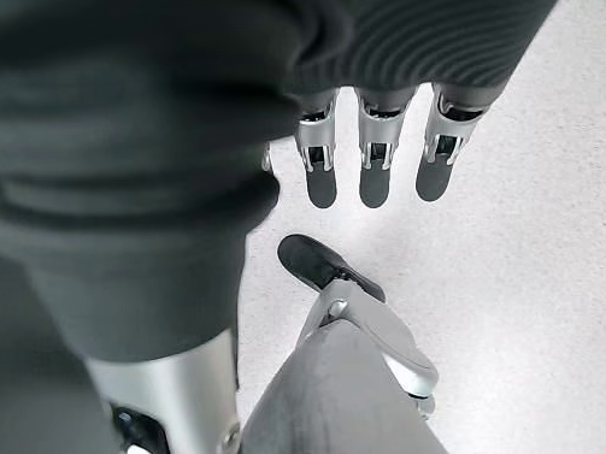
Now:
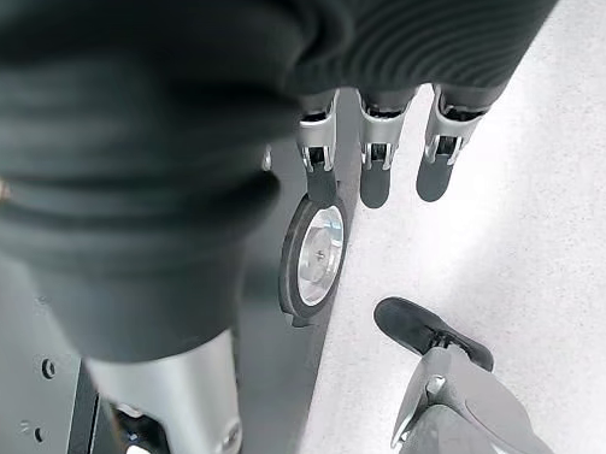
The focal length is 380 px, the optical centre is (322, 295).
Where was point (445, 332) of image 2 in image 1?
[344, 270]
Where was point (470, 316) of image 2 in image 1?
[369, 256]
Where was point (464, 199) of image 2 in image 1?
hidden
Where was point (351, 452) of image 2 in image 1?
[246, 385]
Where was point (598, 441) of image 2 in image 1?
[461, 370]
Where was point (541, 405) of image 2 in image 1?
[420, 339]
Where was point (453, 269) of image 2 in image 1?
[358, 209]
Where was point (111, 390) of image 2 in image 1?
on the gripper
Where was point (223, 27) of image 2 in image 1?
on the gripper
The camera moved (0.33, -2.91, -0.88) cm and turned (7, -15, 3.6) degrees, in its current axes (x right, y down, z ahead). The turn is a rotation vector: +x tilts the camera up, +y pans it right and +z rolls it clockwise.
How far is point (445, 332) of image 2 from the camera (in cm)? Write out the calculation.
In image 1: (344, 270)
Lens distortion: small
Without the rotation = (344, 270) rotated by (-7, 15, -3.6) degrees = (448, 312)
Disparity in y = 312 - 332 = -20 px
Pixels from centre = 312 - 295 = 17 px
Depth = (focal length * move down - pixels from centre * move ahead) / disparity = (380 * (-2.91) - 17 * (-0.88)) / (-20) = (-1105.8 - (-14.96)) / (-20) = -1090.84 / (-20) = 54.5 cm
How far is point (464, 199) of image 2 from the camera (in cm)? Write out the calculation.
In image 1: hidden, so can't triangulate
Depth by eye ~ 56.2 cm
